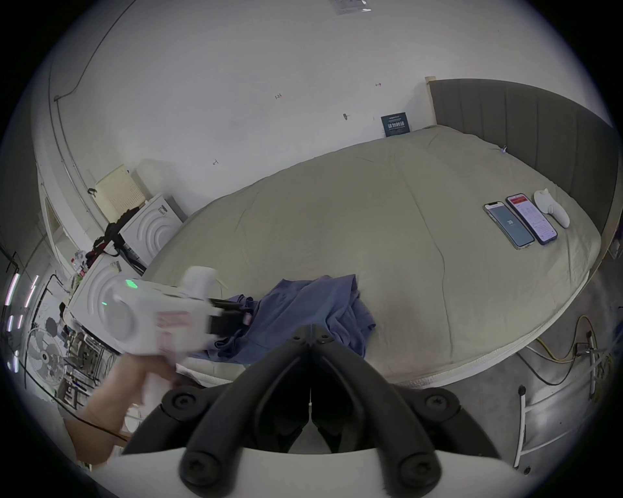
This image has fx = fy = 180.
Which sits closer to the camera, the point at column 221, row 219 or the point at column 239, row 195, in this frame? the point at column 221, row 219
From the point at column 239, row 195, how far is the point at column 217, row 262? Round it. It's about 25 inches.
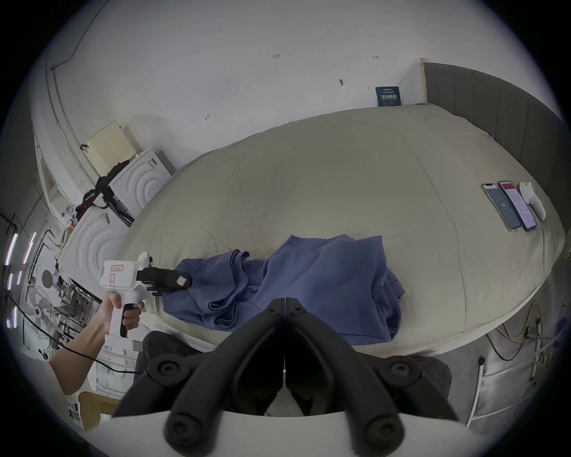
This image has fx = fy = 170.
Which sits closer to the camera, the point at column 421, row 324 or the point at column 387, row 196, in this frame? the point at column 421, row 324
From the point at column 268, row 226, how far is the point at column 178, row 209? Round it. It's about 19 inches.
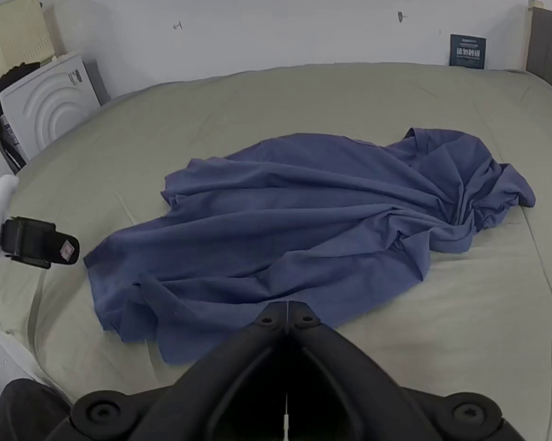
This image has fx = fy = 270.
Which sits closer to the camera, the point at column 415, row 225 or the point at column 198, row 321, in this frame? the point at column 198, row 321
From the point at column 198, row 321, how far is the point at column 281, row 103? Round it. It's about 22 inches.
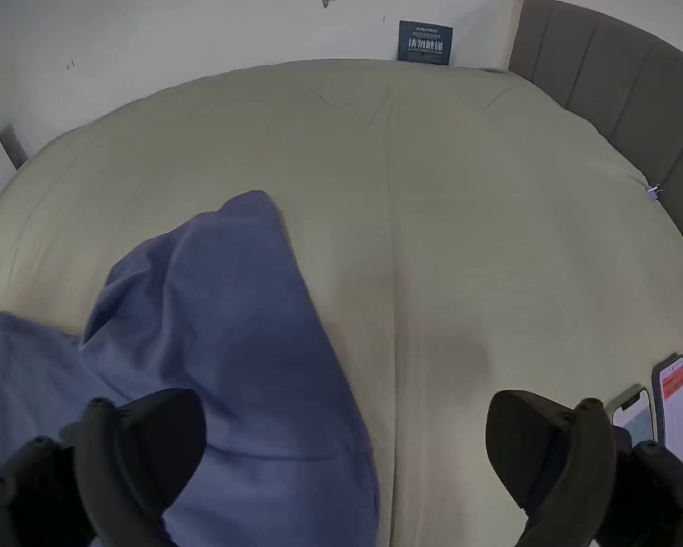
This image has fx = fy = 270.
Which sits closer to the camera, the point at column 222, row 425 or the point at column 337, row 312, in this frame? the point at column 222, row 425
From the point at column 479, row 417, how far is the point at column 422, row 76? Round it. It's about 23 inches.
